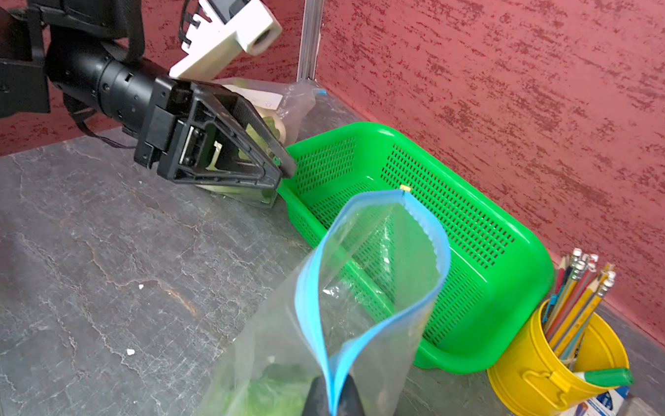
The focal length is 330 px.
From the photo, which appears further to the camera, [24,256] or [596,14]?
[596,14]

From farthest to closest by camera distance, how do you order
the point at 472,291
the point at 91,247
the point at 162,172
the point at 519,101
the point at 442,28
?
the point at 442,28, the point at 519,101, the point at 472,291, the point at 91,247, the point at 162,172

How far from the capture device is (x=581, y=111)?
50.5 centimetres

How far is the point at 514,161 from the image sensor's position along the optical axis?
60.8cm

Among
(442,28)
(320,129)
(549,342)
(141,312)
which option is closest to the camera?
(549,342)

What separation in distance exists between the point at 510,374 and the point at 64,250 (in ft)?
1.927

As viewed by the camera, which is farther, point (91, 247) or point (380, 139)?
point (380, 139)

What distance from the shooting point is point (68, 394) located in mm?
337

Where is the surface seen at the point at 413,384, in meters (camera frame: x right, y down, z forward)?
(0.099, 0.202, 0.409)

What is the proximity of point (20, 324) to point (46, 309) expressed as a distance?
2.6 cm

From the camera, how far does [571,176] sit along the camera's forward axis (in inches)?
21.53

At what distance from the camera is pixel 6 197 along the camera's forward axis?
47.5 centimetres

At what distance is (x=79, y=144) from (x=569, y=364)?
0.783 m

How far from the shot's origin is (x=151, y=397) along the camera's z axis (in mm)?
349

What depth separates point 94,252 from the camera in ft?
1.458

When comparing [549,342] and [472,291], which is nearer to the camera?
[549,342]

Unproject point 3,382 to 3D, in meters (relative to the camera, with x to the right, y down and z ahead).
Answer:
(-0.339, 0.167, 0.333)

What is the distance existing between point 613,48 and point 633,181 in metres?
0.178

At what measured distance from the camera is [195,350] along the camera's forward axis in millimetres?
388

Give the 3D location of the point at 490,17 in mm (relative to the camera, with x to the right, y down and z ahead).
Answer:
(257, -290, 548)

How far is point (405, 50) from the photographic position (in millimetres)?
685

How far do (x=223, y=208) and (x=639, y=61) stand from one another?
0.612m

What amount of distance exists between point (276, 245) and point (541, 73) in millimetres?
481
